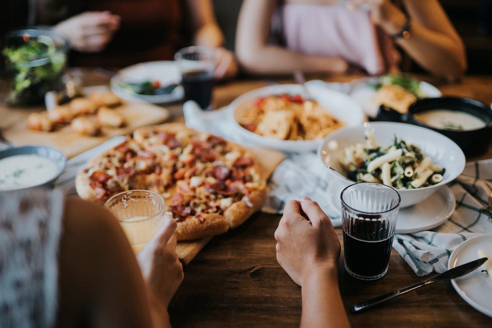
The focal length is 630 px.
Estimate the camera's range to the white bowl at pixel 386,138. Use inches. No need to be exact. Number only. 41
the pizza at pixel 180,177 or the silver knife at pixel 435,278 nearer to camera silver knife
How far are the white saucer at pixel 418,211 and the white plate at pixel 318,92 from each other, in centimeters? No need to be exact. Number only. 45
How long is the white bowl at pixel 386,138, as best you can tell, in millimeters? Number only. 231
